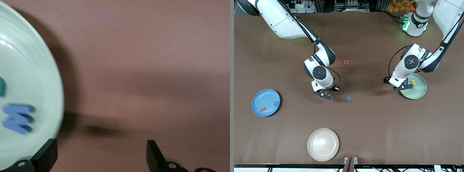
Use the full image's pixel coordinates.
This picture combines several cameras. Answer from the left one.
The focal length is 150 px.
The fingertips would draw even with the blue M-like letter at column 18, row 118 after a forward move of 1.9 cm.
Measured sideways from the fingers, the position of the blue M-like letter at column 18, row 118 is 10.2 cm left.
